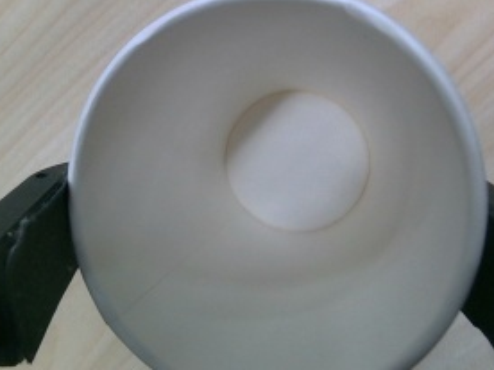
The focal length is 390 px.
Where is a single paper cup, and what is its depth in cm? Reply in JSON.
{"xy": [278, 183], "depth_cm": 13.9}
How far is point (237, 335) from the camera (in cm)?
8.8
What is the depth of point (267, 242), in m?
0.121
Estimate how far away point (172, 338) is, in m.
0.085
